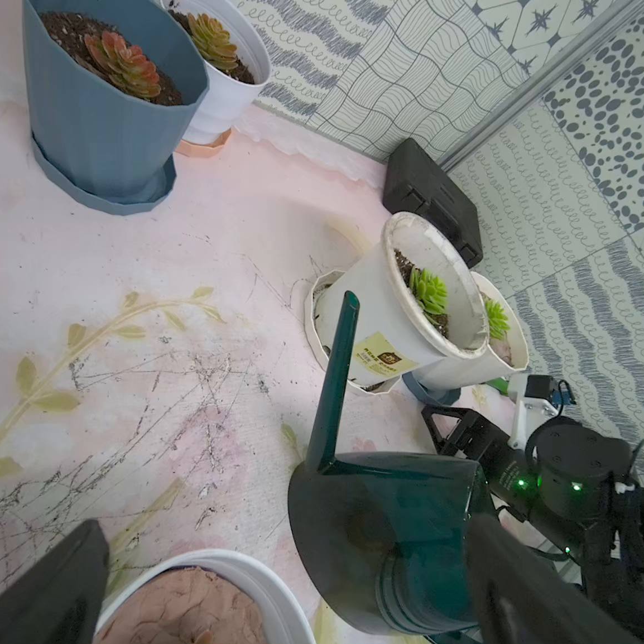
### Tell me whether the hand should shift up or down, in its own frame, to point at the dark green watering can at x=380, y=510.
down

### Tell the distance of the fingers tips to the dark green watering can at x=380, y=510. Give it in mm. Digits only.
226

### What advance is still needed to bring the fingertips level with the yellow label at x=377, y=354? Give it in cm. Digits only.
29.3

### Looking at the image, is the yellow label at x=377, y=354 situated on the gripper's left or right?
right

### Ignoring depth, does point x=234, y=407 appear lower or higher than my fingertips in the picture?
higher

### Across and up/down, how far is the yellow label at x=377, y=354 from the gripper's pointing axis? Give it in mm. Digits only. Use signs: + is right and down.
[100, 125]

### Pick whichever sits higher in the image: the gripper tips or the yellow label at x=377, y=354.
the yellow label at x=377, y=354

